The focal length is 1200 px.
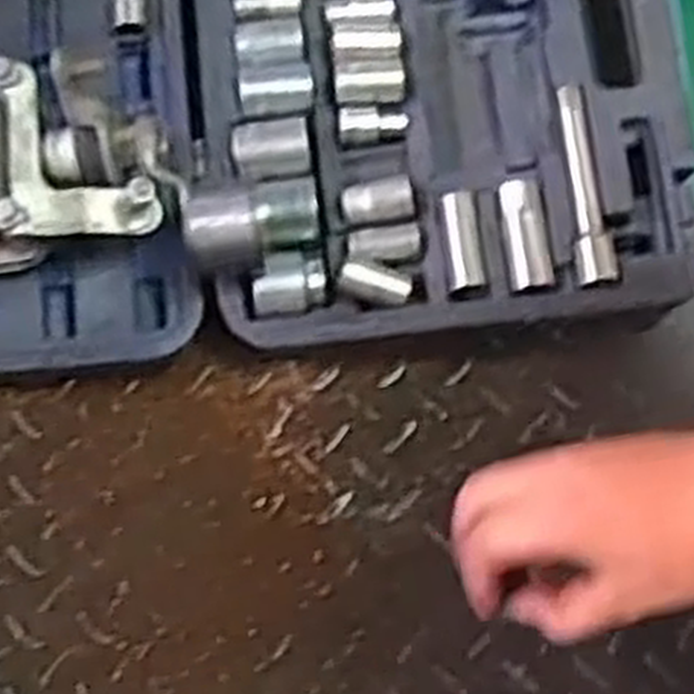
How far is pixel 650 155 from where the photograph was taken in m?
0.70

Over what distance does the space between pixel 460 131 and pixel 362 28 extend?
87mm

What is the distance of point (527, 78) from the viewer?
0.73 meters

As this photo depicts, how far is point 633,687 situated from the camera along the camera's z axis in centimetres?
63.1

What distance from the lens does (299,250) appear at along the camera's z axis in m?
0.68

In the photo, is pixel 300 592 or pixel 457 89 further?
pixel 457 89

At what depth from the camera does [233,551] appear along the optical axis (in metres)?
0.66

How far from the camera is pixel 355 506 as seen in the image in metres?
0.67

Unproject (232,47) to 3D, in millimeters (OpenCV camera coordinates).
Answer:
(-68, -174, 726)

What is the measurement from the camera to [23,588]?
65.2 centimetres

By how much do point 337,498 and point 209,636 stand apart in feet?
0.34

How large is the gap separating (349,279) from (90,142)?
0.16m

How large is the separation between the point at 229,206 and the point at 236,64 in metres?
0.12

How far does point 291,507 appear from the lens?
2.203 feet

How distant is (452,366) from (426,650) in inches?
6.50

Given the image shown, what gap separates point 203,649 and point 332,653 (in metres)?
0.07

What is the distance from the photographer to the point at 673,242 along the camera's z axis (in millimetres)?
682

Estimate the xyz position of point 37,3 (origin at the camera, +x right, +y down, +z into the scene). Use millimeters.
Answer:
(-192, -211, 771)

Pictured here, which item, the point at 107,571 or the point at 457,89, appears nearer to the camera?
the point at 107,571

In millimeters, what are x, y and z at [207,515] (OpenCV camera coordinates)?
(-79, 95, 669)
